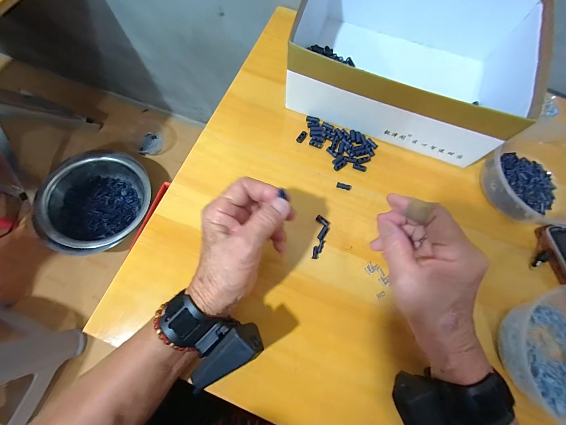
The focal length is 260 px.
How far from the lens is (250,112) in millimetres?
400

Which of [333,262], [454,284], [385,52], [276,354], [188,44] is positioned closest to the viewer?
[454,284]

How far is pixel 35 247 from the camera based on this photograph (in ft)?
2.64

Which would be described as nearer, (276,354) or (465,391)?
(465,391)

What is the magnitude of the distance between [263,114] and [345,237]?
0.738 ft

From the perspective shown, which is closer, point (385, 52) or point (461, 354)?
point (461, 354)

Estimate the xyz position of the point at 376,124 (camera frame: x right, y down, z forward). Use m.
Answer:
(0.134, -0.127, 0.368)

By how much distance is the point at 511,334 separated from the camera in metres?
0.29

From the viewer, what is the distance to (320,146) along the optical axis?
0.38 m

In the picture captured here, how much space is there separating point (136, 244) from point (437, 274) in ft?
1.11

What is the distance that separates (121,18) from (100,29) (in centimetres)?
13.3

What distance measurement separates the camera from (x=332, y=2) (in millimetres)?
444

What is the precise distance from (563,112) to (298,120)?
425 mm

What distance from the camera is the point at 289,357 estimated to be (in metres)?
0.29

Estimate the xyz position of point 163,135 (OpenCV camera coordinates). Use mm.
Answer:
(-454, -293, 971)

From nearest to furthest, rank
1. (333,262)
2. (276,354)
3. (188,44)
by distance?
(276,354)
(333,262)
(188,44)

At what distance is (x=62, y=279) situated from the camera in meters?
0.85

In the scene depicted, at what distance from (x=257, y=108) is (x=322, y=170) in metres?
0.14

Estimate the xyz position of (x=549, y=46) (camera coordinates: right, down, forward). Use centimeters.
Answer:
(32.3, -20.2, 31.1)

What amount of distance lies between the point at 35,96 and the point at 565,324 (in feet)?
4.61

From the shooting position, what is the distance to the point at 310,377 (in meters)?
0.29

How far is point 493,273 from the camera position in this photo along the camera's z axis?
0.34 m
